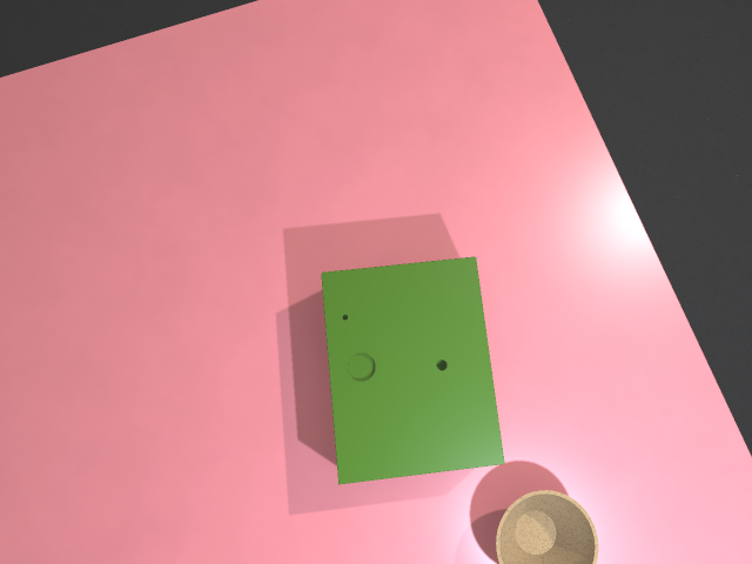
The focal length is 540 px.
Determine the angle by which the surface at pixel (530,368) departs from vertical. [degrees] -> approximately 90°
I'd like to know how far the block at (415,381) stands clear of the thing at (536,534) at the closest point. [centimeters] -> approximately 4.2 cm
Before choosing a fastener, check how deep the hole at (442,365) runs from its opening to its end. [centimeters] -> approximately 1.0 cm
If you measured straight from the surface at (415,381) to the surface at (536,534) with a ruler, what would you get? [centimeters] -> approximately 22.7 cm
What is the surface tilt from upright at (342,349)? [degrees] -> approximately 90°
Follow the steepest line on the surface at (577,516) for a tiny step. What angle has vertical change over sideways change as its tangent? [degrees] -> approximately 63°
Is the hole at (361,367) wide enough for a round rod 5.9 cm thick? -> no
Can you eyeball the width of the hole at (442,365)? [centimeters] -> approximately 1.1 cm
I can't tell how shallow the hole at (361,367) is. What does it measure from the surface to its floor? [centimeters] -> approximately 0.5 cm
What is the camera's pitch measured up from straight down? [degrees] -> approximately 11°
